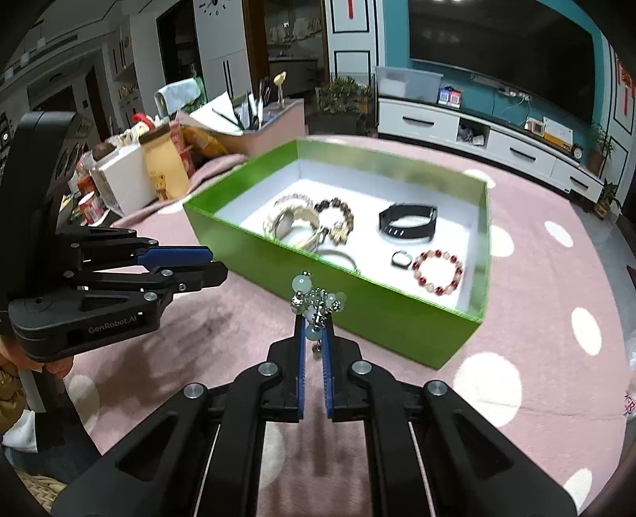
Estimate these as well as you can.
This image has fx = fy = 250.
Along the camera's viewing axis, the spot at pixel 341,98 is 166.2 cm out.
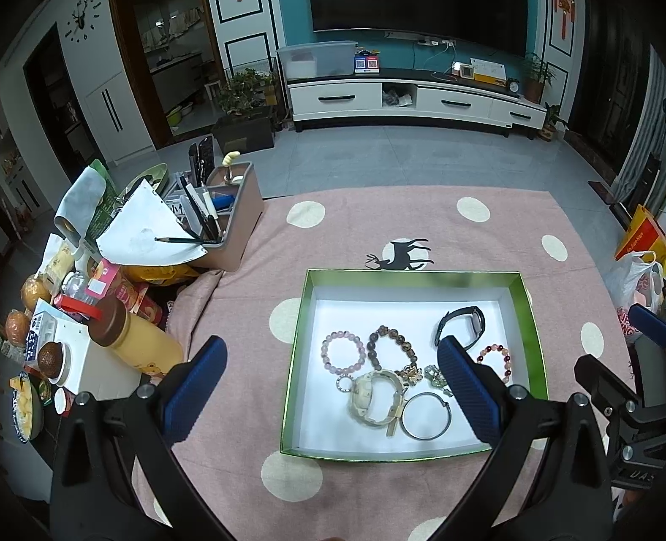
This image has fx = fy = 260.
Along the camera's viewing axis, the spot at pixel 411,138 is 150.9 cm out.
